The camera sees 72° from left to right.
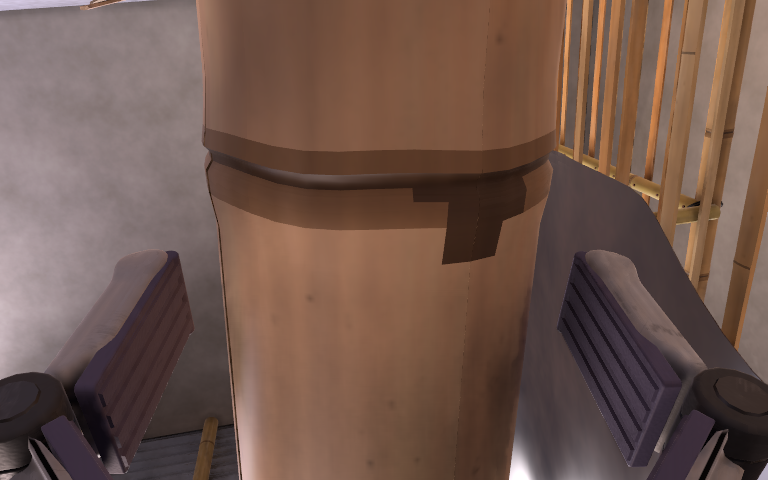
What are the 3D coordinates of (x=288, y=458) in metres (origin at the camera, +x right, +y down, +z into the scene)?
(-0.021, 0.048, 0.118)

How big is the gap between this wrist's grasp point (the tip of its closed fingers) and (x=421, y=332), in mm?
35

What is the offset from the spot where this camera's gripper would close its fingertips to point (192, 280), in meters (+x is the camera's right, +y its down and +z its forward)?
(-1.029, 0.205, 2.719)

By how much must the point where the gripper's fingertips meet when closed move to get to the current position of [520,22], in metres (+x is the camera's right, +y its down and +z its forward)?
(0.025, -0.050, -0.045)

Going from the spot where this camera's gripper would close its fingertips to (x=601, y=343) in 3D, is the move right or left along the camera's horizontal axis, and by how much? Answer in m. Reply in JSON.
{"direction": "right", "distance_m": 0.049}

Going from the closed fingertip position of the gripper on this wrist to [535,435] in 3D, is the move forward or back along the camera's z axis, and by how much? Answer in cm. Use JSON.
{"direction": "forward", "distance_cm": 34.8}

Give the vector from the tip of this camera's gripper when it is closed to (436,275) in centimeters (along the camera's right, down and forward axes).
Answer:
(1.1, -0.6, -3.6)

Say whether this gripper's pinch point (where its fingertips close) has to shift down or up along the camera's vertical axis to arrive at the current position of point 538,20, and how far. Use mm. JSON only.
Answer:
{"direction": "up", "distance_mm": 51}

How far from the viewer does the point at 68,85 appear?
2.420 metres

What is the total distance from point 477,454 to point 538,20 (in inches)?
3.62

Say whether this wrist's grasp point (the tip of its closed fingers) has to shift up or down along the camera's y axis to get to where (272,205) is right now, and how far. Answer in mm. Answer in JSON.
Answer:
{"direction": "up", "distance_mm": 19}

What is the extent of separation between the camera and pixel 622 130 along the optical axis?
2.530 feet

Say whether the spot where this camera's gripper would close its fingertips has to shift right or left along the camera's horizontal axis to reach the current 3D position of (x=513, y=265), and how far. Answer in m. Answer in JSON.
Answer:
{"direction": "right", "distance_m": 0.028}

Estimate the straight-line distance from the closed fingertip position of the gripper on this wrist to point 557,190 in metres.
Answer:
0.258

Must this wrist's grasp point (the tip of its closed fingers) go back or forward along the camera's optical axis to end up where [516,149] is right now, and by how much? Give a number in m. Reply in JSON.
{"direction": "back", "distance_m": 0.038}

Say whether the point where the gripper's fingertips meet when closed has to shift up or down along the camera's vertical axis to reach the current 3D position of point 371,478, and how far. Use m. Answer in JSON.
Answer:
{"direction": "down", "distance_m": 0.038}

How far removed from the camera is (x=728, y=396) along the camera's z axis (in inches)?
3.52

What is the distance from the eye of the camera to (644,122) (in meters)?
2.422
